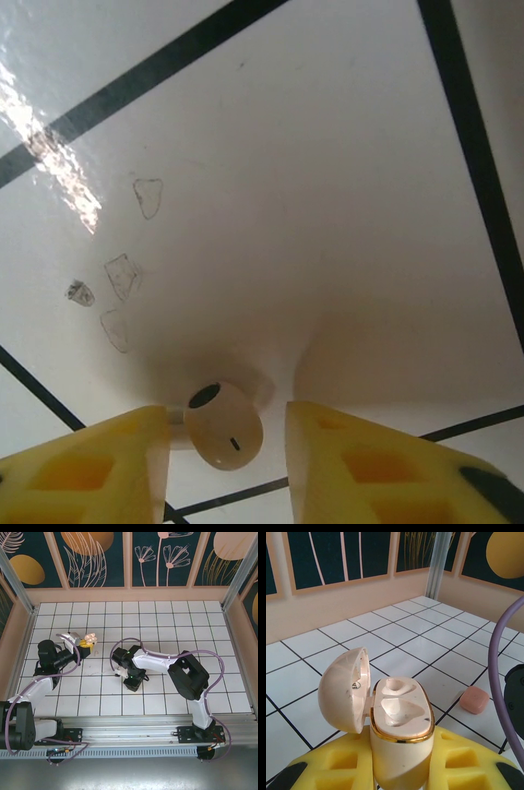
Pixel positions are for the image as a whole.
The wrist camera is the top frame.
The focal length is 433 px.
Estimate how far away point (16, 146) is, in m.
0.07
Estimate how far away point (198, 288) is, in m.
0.08
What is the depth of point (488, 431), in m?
0.10
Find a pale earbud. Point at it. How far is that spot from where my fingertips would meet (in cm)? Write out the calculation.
Where the fingertips would meet: at (225, 425), depth ~ 9.3 cm
Pale earbud: at (222, 424), depth ~ 8.9 cm
Ahead = object depth - fingertip depth = 8.9 - 9.3 = -0.4 cm
Right of the fingertips ~ -0.1 cm
Down from the fingertips ~ -0.2 cm
Straight-line distance = sqrt(ahead**2 + right**2 + down**2) = sqrt((-0.4)**2 + (-0.1)**2 + (-0.2)**2) = 0.5 cm
